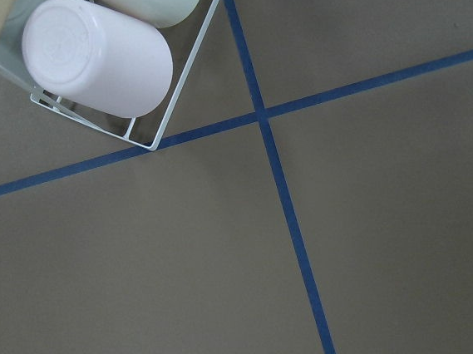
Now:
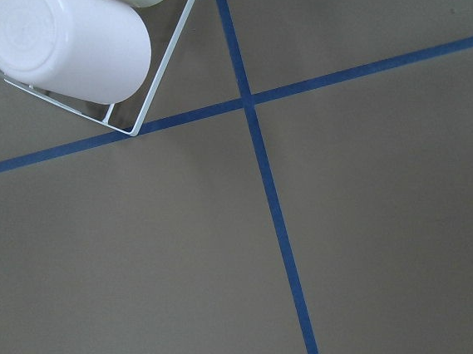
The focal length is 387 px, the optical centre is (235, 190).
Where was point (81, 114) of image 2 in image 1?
[103, 130]
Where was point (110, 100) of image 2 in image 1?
[132, 113]
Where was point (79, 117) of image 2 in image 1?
[100, 133]
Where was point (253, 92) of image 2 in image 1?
[266, 106]
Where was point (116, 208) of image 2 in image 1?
[136, 220]
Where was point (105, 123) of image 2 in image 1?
[125, 138]
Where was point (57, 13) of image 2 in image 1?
[92, 30]
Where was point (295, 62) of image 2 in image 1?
[306, 77]
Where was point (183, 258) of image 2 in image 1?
[201, 268]
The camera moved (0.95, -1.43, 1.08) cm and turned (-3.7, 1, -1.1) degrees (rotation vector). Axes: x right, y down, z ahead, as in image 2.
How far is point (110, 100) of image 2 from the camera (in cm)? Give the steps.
In image 1: (132, 113)
Lens distortion: small
Without the rotation = (132, 113) rotated by (3.7, -1, 1.1) degrees = (125, 84)
Disparity in y = 84 − 100 = -16 px
Pixels from centre = 84 − 190 = -106 px
Depth = (focal length × move down − pixels from centre × move ahead) / disparity = (387 × (-1.43) − (-106) × 1.08) / (-16) = (-553.41 − (-114.48)) / (-16) = -438.93 / (-16) = 27.4 cm
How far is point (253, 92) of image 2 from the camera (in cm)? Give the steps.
In image 1: (266, 106)
Lens distortion: small
Without the rotation = (266, 106) rotated by (3.7, -1, 1.1) degrees = (262, 80)
Disparity in y = 80 − 92 = -12 px
Pixels from centre = 80 − 190 = -110 px
Depth = (focal length × move down − pixels from centre × move ahead) / disparity = (387 × (-1.43) − (-110) × 1.08) / (-12) = (-553.41 − (-118.8)) / (-12) = -434.61 / (-12) = 36.2 cm
